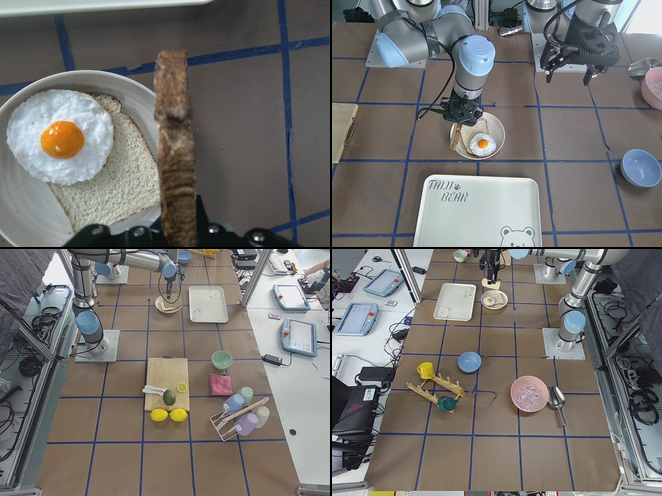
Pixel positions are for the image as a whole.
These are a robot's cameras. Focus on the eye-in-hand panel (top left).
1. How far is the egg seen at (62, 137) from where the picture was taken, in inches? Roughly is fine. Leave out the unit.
8
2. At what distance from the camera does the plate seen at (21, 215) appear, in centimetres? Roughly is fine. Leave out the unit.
23
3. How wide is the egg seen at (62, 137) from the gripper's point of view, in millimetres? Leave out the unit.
92
